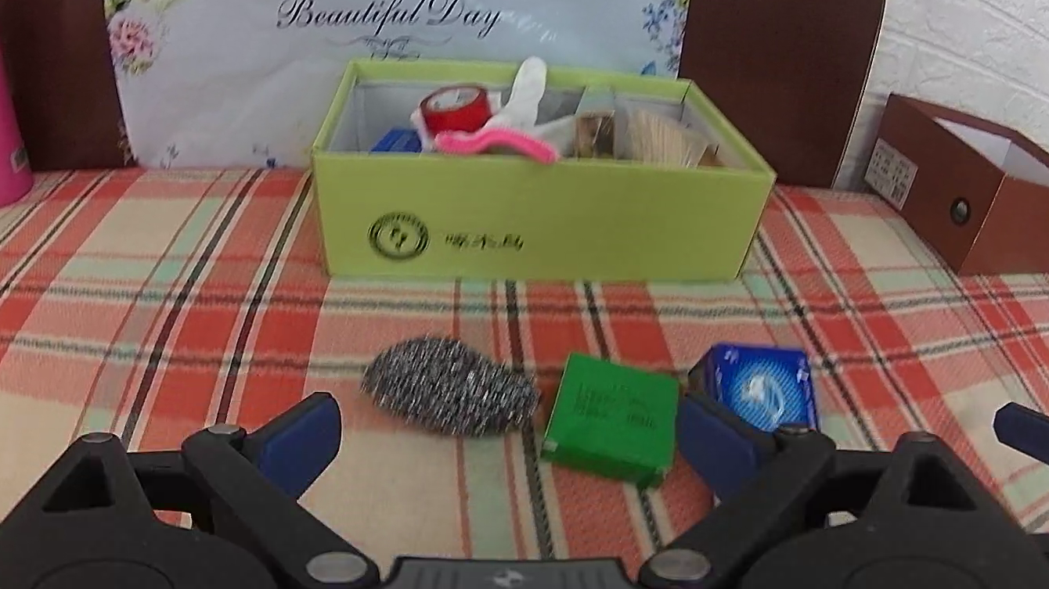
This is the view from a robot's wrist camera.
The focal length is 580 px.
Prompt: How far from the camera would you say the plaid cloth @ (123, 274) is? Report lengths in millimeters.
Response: about 332 millimeters

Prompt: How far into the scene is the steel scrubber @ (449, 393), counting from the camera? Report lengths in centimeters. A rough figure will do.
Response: about 25 centimeters

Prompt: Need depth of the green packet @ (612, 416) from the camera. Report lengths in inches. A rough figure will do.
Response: about 11 inches

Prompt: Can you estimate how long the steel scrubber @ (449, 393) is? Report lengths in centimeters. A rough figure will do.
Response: about 8 centimeters

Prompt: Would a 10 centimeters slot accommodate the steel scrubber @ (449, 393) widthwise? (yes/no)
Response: yes

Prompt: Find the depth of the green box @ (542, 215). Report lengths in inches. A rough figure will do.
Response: about 13 inches

